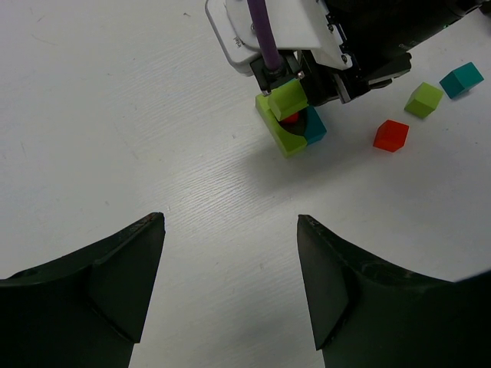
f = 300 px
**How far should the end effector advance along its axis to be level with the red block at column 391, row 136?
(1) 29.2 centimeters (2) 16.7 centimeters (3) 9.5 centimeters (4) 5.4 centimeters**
2

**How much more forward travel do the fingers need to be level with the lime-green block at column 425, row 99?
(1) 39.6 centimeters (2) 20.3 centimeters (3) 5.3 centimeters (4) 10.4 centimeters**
2

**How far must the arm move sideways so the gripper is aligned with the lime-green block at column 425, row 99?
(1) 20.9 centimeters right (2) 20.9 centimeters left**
1

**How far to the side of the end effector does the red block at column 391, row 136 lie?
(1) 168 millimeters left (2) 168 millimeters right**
2

